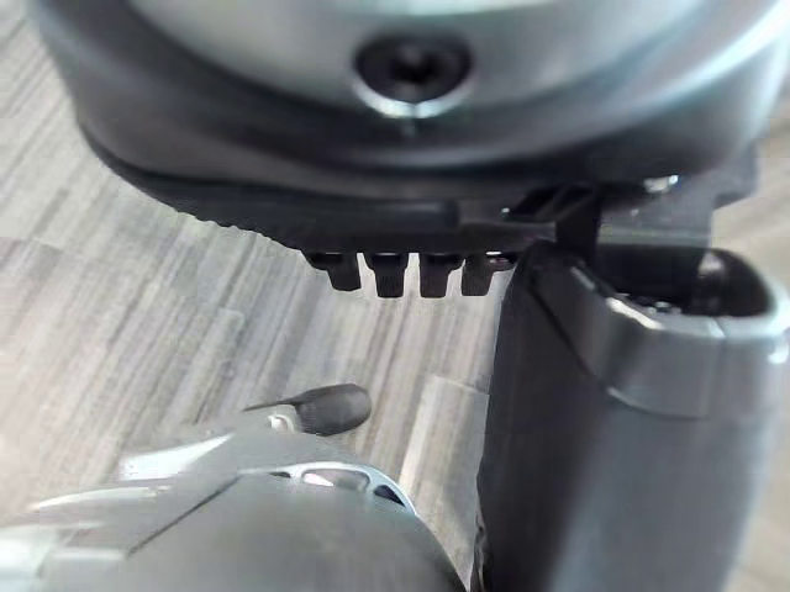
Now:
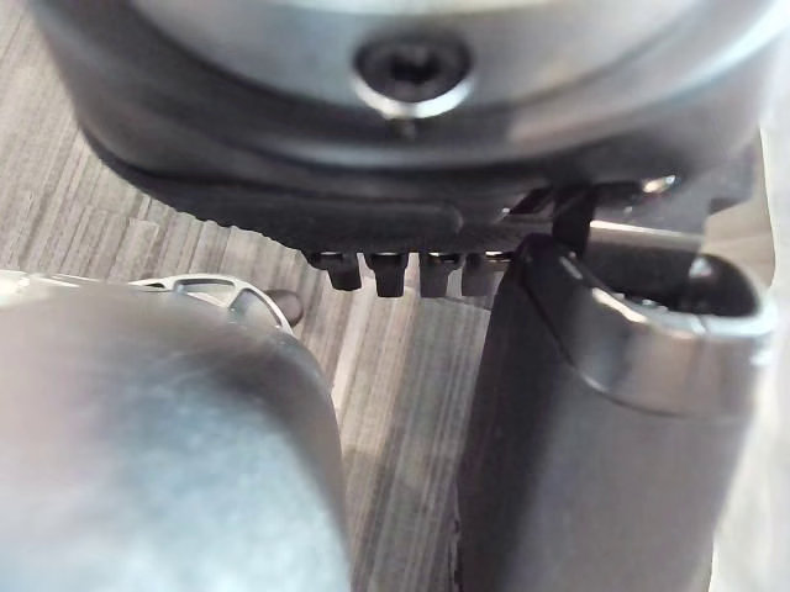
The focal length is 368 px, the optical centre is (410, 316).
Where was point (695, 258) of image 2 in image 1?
on the gripper
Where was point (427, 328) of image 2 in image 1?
hidden
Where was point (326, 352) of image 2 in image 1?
[391, 457]
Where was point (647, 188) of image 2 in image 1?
moved
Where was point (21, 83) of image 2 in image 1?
hidden
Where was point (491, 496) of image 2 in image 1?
on the gripper
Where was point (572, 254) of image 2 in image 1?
on the gripper
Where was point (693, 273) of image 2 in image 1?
on the gripper
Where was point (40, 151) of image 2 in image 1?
[156, 246]
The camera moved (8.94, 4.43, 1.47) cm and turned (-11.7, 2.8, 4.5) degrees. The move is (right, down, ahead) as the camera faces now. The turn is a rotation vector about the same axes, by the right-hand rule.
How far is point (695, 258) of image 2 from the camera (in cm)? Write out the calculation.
Match in image 1: it moves with the camera, so can't triangulate
Depth: about 5.4 cm
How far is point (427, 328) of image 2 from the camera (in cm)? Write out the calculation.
Match in image 1: hidden, so can't triangulate
Depth: about 62.3 cm
